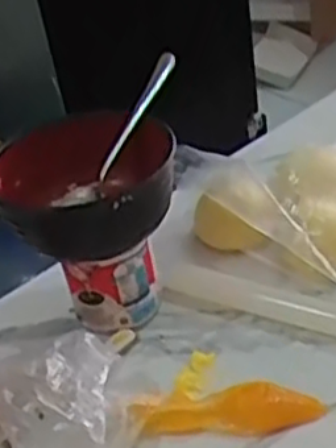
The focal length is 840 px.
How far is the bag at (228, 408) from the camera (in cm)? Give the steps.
Edges: (140, 433), (322, 402)
Physical span ~ 13.2 cm
Span in the image = sqrt((322 - 140)**2 + (433 - 402)**2) = 185 px
Distance = focal length * physical span / span in the image = 840 * 13.2 / 185 = 59.9 cm
